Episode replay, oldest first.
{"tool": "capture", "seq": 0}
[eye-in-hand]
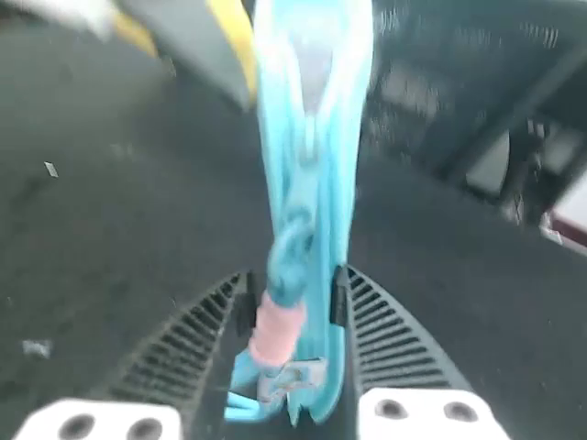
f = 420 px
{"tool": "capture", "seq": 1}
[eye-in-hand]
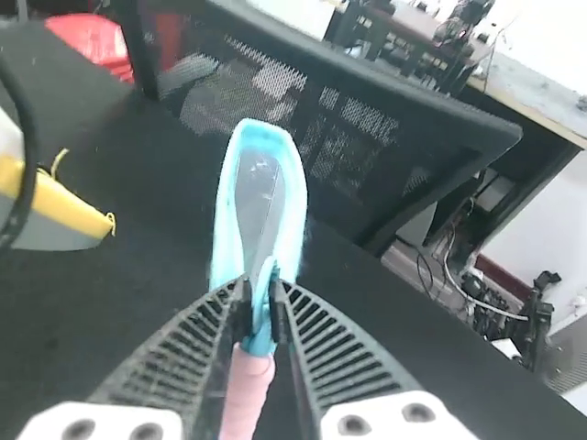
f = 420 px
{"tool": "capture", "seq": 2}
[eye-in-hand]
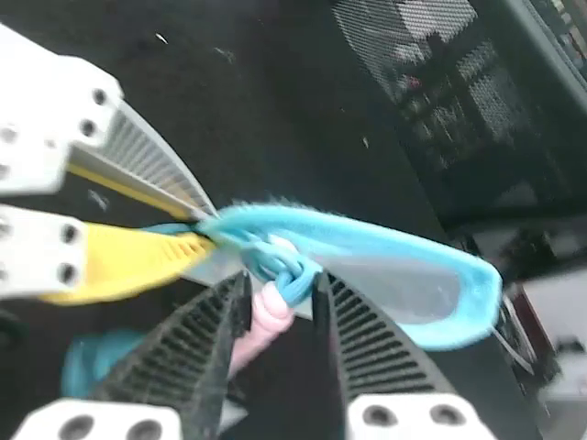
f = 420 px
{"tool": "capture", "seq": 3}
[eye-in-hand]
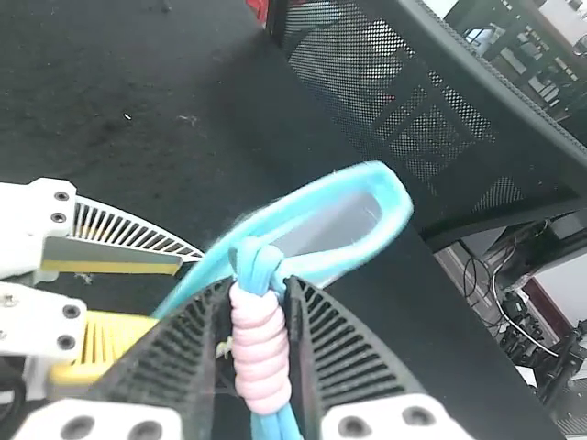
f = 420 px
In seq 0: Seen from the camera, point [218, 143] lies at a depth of forty-one centimetres.
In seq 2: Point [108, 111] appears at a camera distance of thirteen centimetres.
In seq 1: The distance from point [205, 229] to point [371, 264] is eighteen centimetres.
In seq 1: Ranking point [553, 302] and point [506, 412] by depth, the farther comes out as point [553, 302].
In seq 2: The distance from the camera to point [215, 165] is thirty-seven centimetres.
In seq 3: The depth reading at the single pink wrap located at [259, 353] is twelve centimetres.
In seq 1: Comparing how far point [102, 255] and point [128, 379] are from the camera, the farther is point [102, 255].
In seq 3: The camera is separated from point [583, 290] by one hundred twenty-seven centimetres.
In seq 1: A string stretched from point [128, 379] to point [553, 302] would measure one hundred forty-four centimetres.
